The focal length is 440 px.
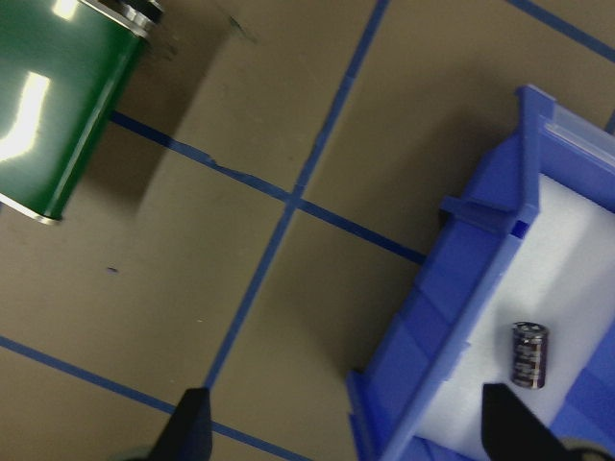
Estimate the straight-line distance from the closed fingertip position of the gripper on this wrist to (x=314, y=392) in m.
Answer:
0.302

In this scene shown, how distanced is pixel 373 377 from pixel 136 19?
0.353m

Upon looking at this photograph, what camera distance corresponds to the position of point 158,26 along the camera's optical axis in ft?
1.226

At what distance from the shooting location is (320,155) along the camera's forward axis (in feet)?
1.312

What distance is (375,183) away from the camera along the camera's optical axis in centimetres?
40.7

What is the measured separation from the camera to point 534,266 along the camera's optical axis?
417 millimetres

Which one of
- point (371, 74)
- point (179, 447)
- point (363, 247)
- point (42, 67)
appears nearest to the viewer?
point (179, 447)

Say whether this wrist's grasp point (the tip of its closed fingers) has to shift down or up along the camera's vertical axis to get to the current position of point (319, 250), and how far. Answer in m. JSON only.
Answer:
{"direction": "up", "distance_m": 0.039}

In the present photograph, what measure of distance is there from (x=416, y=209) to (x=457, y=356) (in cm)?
16.3

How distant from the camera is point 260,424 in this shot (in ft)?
1.466

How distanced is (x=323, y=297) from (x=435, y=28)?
261 millimetres

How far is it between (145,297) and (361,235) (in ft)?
0.692

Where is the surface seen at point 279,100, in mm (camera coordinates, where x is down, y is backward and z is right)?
(-111, -389, -30)

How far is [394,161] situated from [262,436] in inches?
11.90

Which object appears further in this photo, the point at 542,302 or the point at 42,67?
the point at 542,302

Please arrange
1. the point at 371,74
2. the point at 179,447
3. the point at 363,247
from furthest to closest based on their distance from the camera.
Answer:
1. the point at 363,247
2. the point at 371,74
3. the point at 179,447

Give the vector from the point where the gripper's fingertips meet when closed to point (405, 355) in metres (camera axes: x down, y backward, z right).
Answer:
(0.045, -0.203, 0.064)

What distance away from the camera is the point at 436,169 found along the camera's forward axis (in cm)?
40.7

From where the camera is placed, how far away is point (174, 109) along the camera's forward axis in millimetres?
387

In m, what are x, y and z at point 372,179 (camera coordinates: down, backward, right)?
(-0.044, -0.406, 0.054)

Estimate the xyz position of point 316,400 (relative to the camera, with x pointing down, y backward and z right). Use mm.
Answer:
(174, -444, 3)

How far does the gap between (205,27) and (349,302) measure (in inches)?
10.90

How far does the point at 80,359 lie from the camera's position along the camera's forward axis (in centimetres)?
42.7

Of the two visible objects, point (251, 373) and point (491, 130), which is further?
point (251, 373)

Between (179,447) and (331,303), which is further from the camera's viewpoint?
(331,303)

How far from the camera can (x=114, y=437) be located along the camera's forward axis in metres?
0.443

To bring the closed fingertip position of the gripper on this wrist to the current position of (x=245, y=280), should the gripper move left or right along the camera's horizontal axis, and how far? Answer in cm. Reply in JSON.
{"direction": "left", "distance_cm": 7.5}
